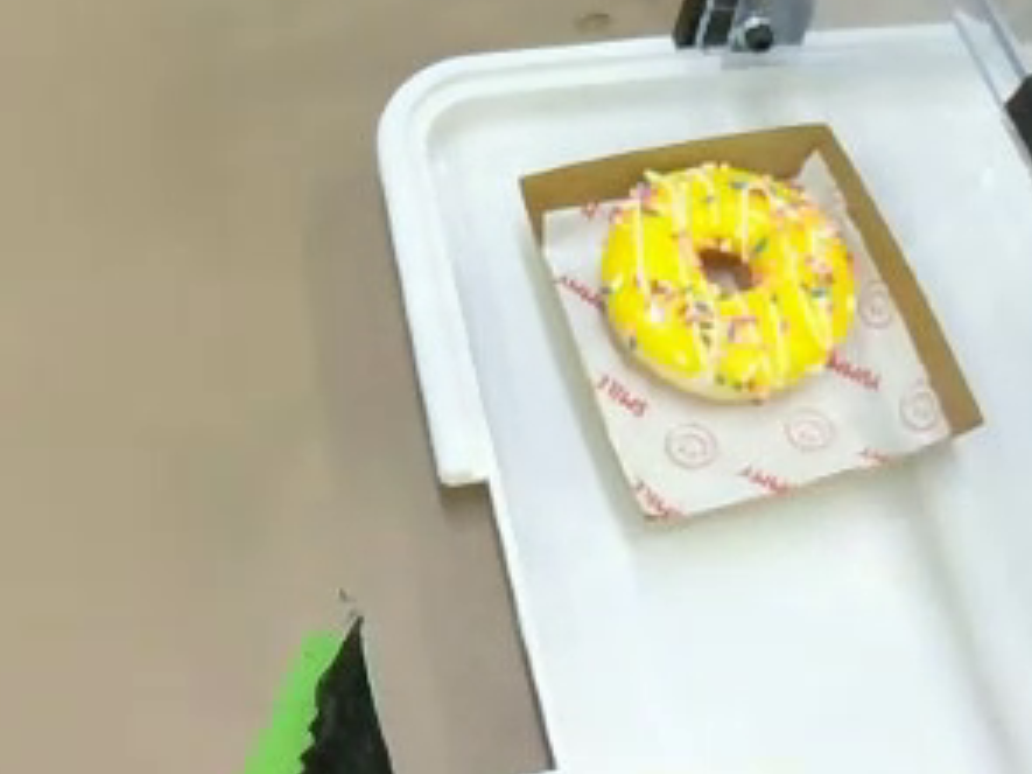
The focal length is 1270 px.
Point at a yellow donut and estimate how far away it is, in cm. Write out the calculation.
Pixel: (729, 341)
Edge pixels: (603, 283), (851, 283)
Span in pixels = 851 - 603 = 248 px
Physical span ≈ 9.1 cm
Depth = focal length × physical span / span in pixels = 1270 × 9.1 / 248 = 46.6 cm
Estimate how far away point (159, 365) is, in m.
0.429
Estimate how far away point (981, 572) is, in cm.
43.4
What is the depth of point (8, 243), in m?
0.443
